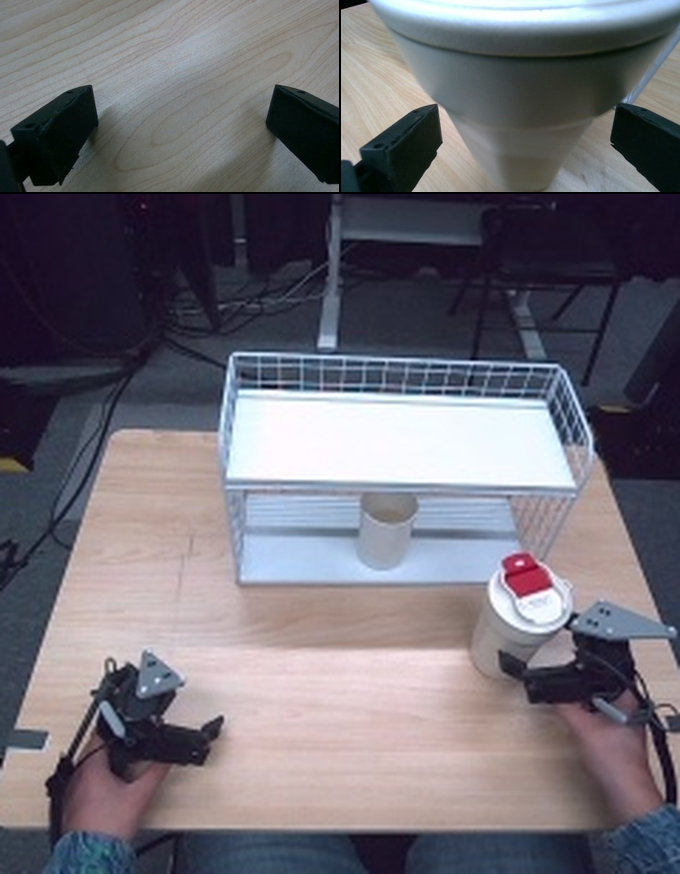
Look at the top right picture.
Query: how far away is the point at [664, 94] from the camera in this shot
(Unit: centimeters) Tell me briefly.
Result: In camera coordinates, the point at [664, 94] has a depth of 20.0 cm.
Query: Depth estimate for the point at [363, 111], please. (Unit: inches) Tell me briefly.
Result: Along the camera's viewing axis, the point at [363, 111] is 7.7 in out.
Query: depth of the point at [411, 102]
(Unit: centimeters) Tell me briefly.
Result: The point at [411, 102] lies at roughly 20.1 cm from the camera.
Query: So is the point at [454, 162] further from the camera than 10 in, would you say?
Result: No.
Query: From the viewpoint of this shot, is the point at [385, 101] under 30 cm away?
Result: Yes.
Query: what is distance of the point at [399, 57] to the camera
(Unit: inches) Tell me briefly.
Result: The camera is separated from the point at [399, 57] by 10.4 in.
